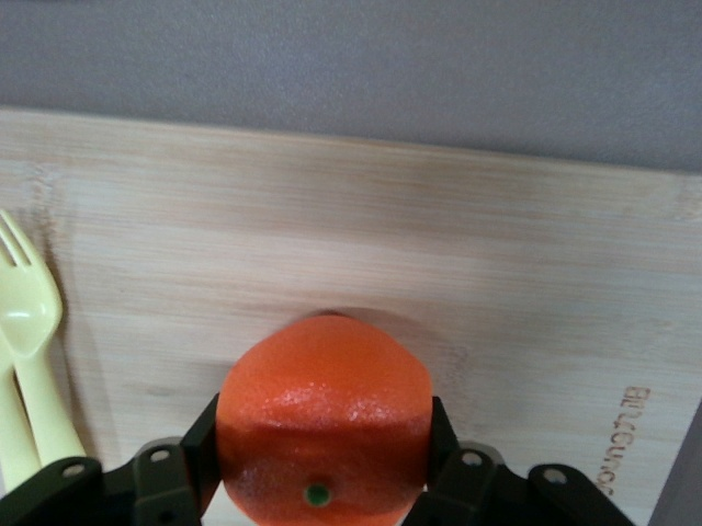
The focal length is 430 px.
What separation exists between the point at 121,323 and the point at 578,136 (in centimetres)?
18.8

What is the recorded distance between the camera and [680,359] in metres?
0.168

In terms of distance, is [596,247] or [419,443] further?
[596,247]

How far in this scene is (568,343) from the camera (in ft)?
0.545

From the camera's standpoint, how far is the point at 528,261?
15.6 centimetres

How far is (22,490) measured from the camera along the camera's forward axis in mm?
96

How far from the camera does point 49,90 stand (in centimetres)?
15.1

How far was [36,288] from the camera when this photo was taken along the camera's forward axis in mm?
157

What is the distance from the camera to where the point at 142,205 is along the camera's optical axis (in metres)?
0.151

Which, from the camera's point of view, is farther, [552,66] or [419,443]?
[552,66]

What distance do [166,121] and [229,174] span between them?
33mm

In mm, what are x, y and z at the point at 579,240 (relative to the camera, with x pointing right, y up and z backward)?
(81, 10, -153)

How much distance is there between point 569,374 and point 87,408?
0.202 meters

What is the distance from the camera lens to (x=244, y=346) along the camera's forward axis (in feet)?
0.556

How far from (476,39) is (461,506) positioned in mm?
141

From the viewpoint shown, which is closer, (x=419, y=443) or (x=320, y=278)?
(x=419, y=443)

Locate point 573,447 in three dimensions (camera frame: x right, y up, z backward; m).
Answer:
(0.095, -0.078, -0.183)
